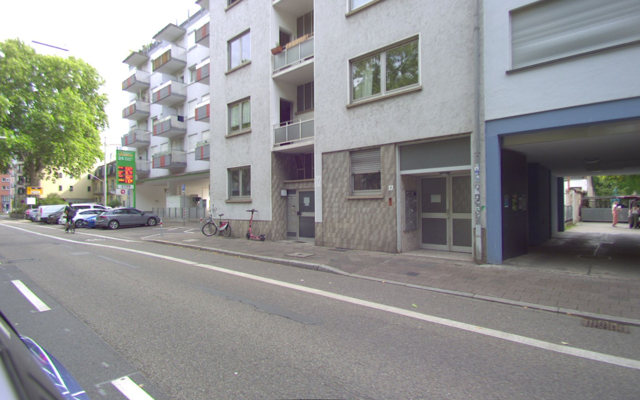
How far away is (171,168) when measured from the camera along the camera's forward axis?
28.5 metres

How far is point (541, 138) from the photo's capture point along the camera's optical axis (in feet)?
24.5

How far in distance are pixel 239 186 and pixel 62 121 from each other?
51.0 m

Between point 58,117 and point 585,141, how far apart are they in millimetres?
63863

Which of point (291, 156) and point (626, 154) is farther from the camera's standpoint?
point (291, 156)

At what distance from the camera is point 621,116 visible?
251 inches

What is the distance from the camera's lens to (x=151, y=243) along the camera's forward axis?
46.6 ft

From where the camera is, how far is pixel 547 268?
23.7 feet

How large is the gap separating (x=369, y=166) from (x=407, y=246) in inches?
101

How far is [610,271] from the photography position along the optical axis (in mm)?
6778

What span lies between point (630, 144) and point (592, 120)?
10.1 ft

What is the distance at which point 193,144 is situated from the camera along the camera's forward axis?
27547 millimetres

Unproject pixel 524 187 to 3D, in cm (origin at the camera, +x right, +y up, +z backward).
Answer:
(582, 31, -923)

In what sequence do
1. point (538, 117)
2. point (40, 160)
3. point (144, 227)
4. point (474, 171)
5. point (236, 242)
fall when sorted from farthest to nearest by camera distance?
point (40, 160), point (144, 227), point (236, 242), point (474, 171), point (538, 117)

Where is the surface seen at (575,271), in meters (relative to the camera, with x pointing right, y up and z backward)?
(5.31, -1.44, -6.79)

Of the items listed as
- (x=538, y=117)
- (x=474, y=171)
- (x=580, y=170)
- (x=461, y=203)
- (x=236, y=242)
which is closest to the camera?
(x=538, y=117)

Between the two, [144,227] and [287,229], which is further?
[144,227]

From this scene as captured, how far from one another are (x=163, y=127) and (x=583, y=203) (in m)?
37.7

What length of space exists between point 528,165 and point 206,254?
10.1 m

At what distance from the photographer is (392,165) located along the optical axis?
9.58 metres

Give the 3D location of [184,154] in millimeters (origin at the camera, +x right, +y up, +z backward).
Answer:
(-11056, 3668, -28222)

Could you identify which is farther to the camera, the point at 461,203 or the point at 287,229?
the point at 287,229

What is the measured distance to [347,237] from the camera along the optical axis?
10.6 meters
